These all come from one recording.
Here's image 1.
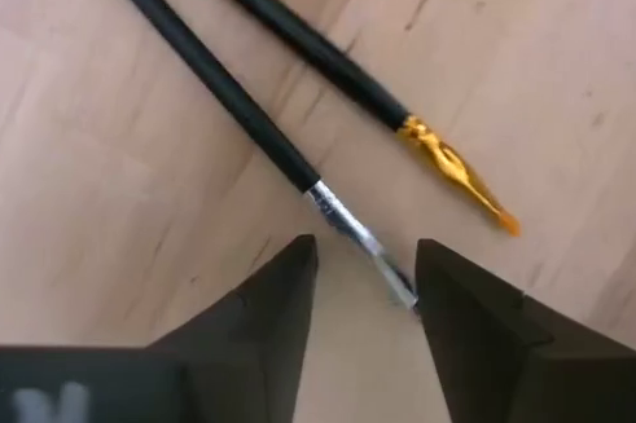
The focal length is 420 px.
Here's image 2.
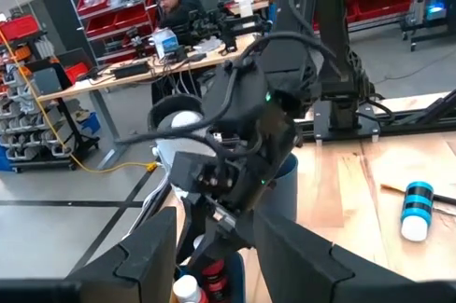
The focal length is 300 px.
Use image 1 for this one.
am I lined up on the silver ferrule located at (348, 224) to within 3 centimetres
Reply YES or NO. YES
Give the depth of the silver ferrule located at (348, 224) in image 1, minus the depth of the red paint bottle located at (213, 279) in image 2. -23.8 centimetres
